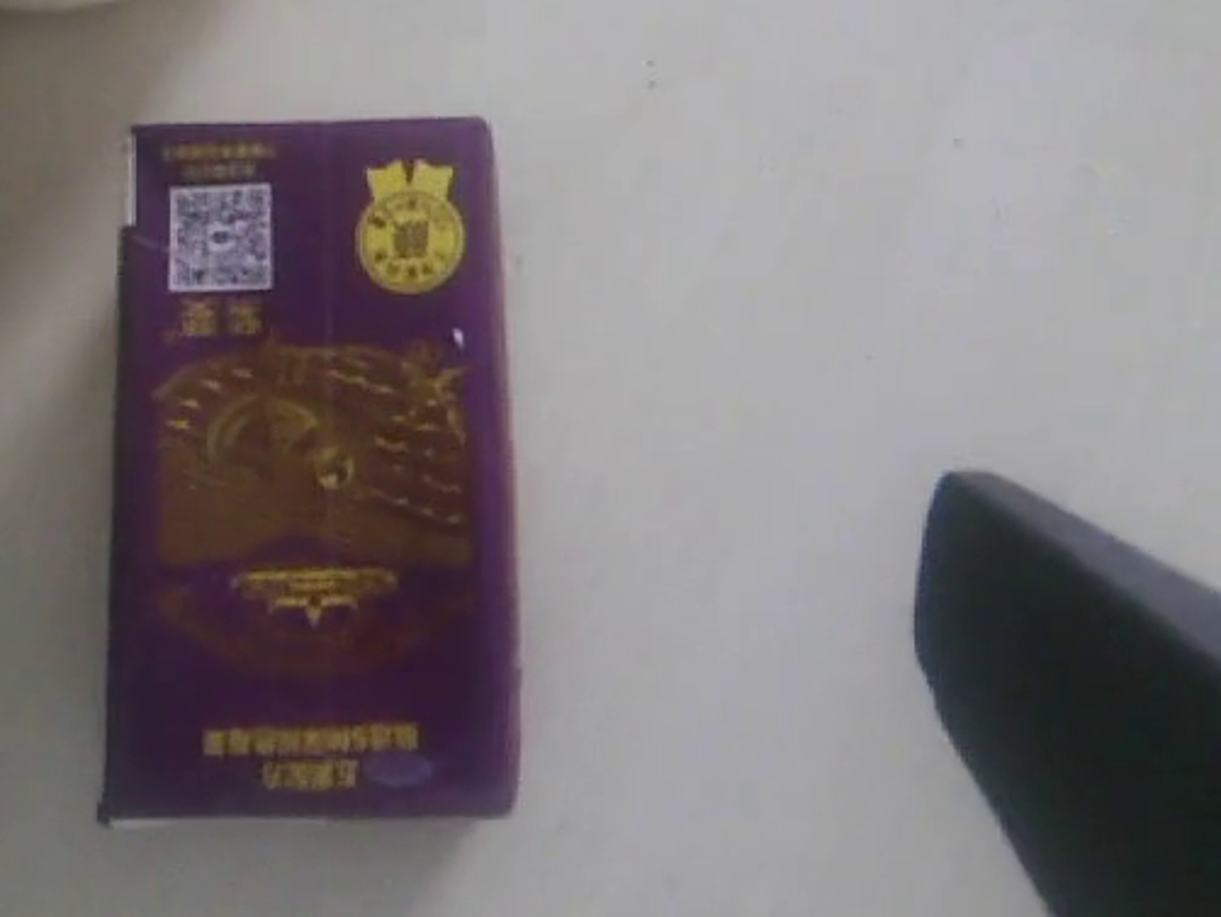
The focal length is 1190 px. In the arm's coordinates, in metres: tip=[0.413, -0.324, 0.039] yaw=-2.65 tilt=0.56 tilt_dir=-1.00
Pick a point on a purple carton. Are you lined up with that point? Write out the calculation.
Purple carton: pixel (314, 648)
Spot straight below the gripper: (465, 645)
Offset right in the picture ≈ -0.017 m
Offset up in the picture ≈ 0.000 m
Picture right, in the arm's axes = (cos(yaw), sin(yaw)) = (cos(-2.65), sin(-2.65)) = (-0.882, -0.472)
Picture up, in the arm's axes = (-sin(yaw), cos(yaw)) = (0.472, -0.882)
Move = offset right * picture right + offset up * picture up = -0.017 * (-0.882, -0.472) + 0.000 * (0.472, -0.882) = (0.015, 0.008) m
Target = tip + move = (0.413, -0.324) + (0.015, 0.008) = (0.428, -0.316) m
Distance to move = sqrt(0.015^2 + 0.008^2) = 0.017 m
Lined up (within 0.02 m)? 0.017 < 0.02, so yes
